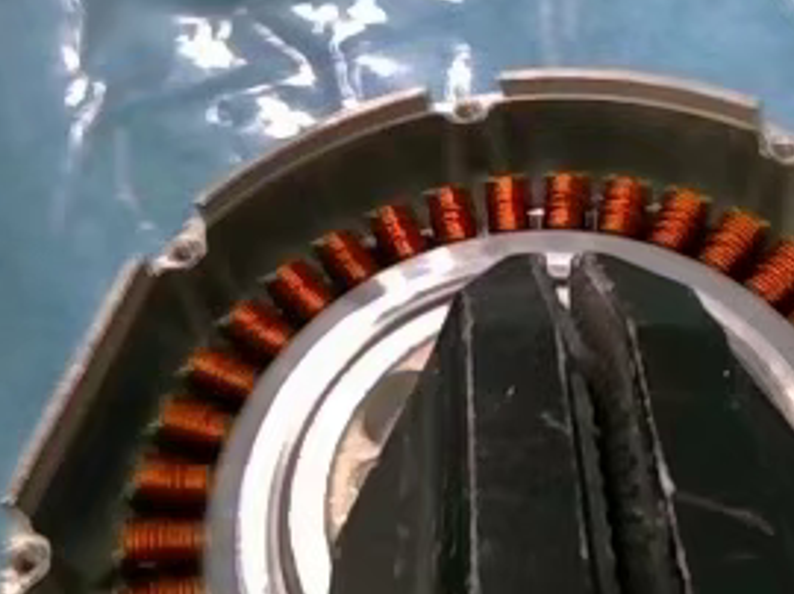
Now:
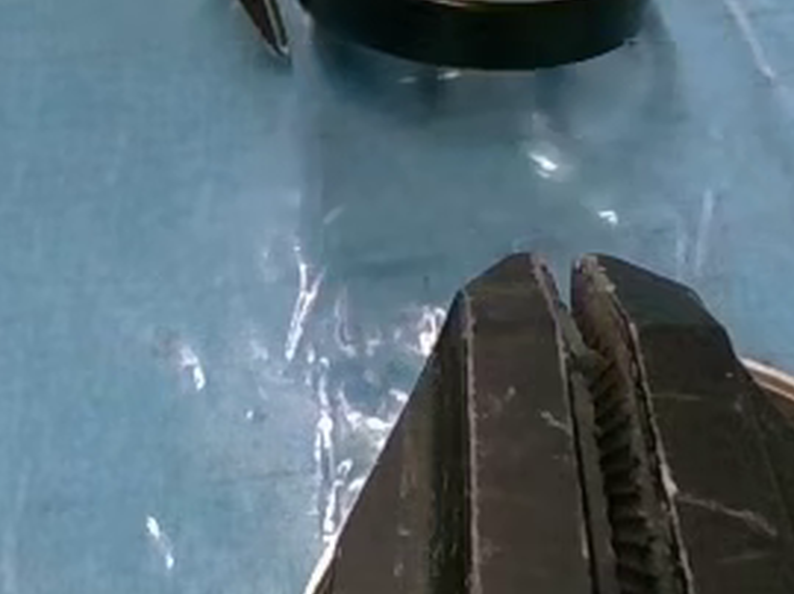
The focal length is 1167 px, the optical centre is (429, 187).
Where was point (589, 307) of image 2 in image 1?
on the gripper
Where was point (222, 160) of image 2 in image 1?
out of view
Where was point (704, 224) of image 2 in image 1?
out of view
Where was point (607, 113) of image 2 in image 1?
out of view
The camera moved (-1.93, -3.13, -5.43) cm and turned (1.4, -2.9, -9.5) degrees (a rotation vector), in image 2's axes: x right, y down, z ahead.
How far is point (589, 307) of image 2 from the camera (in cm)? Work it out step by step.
Same point in image 1: it moves with the camera, so can't triangulate
Estimated depth ≈ 8.8 cm
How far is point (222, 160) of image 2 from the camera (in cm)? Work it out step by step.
Same point in image 1: out of view, so can't triangulate
Estimated depth ≈ 26.0 cm
